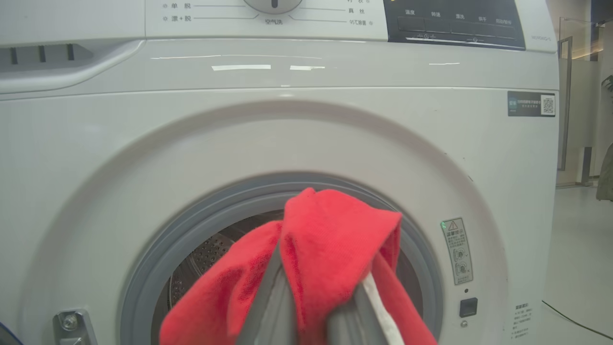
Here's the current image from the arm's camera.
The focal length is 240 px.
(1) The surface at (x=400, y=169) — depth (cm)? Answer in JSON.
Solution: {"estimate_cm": 20.6}
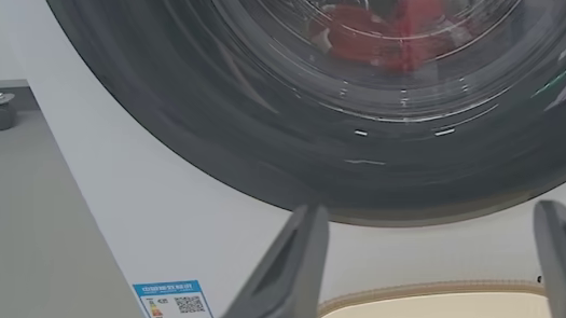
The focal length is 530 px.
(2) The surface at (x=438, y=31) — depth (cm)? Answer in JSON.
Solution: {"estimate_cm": 44.1}
